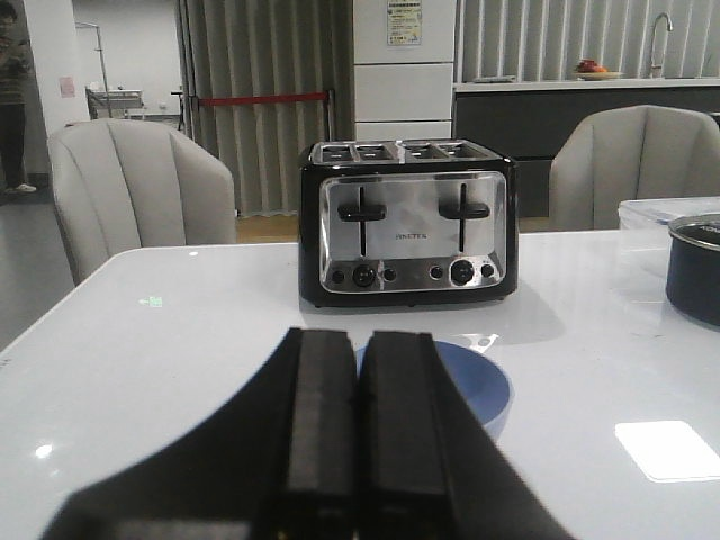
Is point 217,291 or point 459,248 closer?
point 459,248

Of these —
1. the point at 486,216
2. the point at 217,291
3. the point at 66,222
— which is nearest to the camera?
the point at 486,216

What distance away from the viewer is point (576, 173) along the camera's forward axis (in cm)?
161.8

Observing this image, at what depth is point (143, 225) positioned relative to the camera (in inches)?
59.96

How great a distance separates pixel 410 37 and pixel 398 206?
2.651 m

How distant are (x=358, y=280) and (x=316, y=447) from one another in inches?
21.87

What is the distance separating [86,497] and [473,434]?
0.053 m

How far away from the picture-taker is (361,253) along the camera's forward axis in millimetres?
636

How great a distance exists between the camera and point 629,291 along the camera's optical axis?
691 mm

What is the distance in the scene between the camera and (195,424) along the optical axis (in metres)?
0.451

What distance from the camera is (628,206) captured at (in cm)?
79.8

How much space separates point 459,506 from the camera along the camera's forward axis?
69 mm

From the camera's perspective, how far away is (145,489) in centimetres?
6.5

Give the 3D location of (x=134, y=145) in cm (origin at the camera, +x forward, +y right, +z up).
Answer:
(149.2, -60.9, 26.7)

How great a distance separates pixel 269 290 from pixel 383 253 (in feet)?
0.584

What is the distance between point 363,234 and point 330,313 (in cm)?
10.4

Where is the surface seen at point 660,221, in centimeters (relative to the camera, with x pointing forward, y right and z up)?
(72.8, 39.2, 3.1)

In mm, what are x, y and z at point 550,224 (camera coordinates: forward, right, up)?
(1687, 578, 63)

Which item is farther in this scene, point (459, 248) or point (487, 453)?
point (459, 248)

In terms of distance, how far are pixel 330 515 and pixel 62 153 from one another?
4.901ft

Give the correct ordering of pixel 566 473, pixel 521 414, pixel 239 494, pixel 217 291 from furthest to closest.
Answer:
pixel 217 291
pixel 521 414
pixel 566 473
pixel 239 494

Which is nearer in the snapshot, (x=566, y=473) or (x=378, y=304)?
(x=566, y=473)

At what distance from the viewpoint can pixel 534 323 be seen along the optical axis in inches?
24.12
